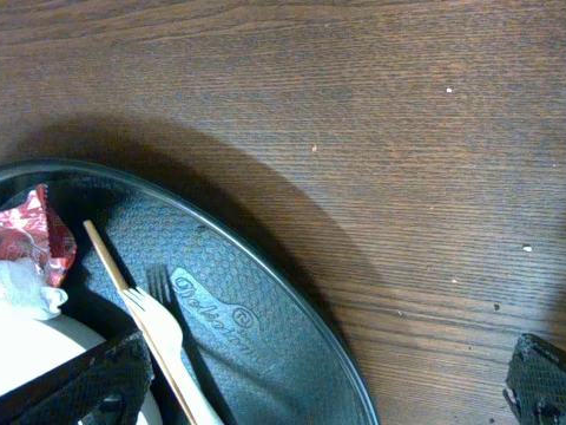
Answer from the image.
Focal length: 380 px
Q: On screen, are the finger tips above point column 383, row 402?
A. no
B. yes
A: B
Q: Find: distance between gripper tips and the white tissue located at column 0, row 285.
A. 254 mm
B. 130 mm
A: A
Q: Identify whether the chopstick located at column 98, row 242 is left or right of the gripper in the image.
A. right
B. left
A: B
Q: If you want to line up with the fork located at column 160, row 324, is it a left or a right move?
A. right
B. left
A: B
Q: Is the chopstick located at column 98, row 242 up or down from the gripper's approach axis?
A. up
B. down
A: B
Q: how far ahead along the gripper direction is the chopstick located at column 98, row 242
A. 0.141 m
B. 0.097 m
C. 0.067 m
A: A
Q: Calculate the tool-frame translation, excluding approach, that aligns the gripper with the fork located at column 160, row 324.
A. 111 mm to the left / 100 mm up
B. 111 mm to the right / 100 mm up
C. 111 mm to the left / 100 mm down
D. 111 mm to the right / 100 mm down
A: C
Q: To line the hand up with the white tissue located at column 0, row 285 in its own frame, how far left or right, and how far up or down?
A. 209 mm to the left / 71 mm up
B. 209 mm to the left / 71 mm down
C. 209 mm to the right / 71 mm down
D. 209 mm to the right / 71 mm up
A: B
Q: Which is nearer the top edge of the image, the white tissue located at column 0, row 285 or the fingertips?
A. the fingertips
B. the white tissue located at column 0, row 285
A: B
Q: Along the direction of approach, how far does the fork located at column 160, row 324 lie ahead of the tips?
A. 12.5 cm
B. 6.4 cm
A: A
